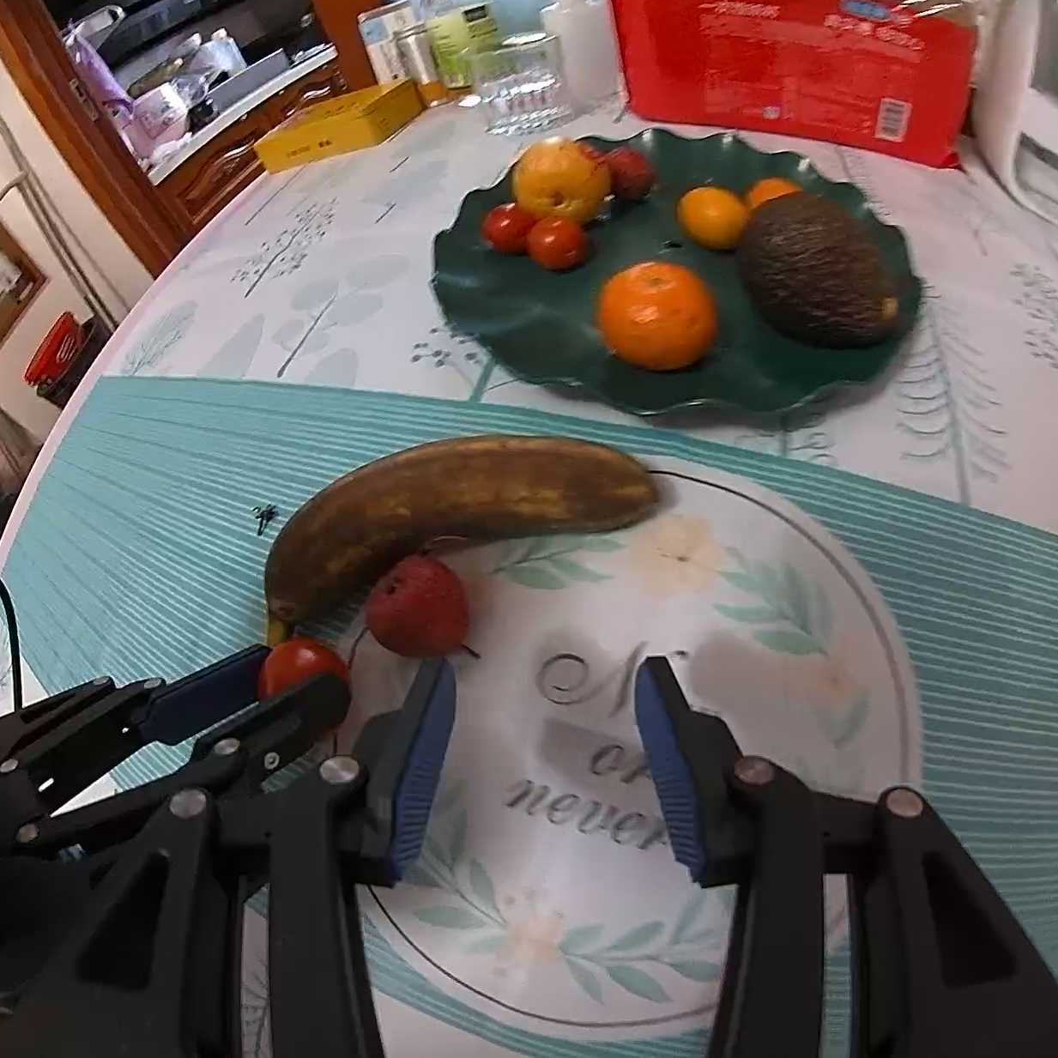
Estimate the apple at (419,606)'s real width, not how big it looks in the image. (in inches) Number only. 1.3
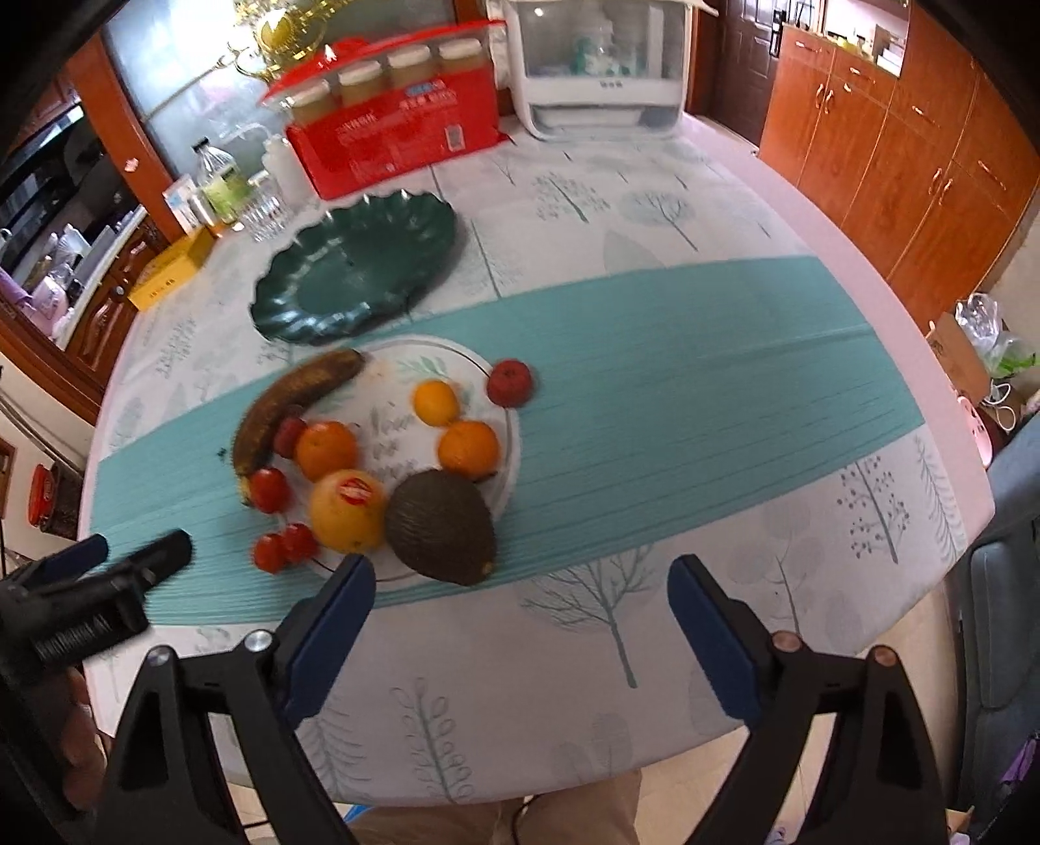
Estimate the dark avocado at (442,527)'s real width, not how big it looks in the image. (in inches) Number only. 2.5
